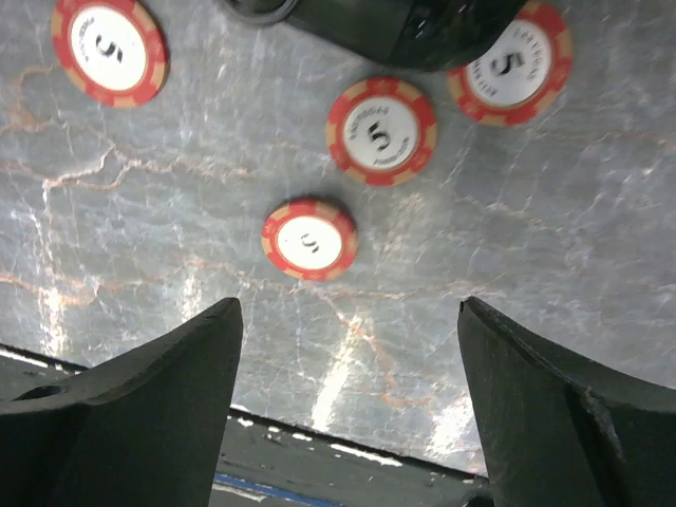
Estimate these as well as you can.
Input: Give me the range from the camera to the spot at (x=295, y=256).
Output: ~0.196 metres
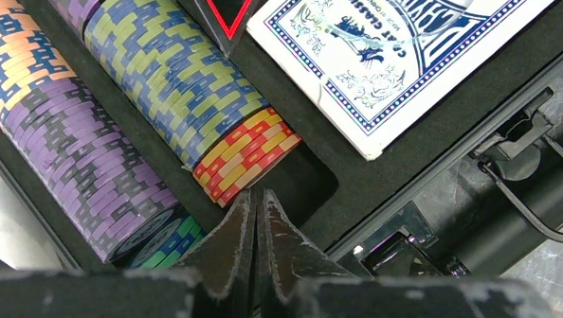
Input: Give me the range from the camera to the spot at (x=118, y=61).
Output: ~0.144 metres
